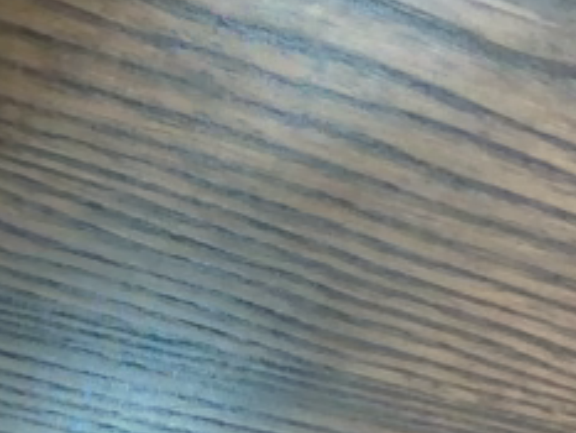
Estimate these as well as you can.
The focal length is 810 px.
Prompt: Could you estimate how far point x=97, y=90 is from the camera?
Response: 5.2in or so.

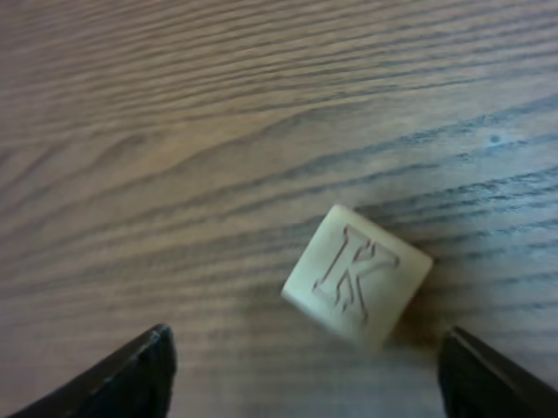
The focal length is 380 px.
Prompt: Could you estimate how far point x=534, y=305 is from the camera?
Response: 4.2in or so.

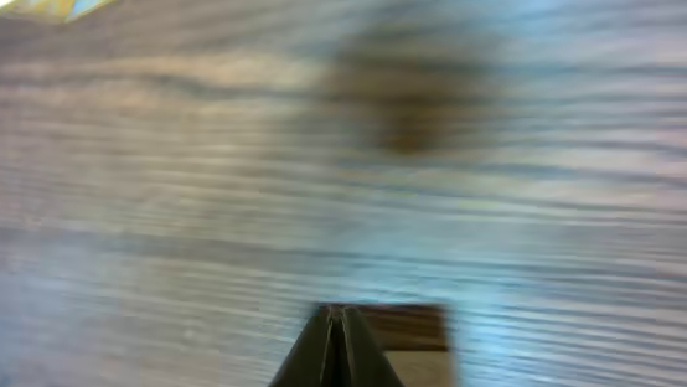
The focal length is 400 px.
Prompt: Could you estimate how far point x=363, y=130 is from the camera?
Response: 5.3in or so.

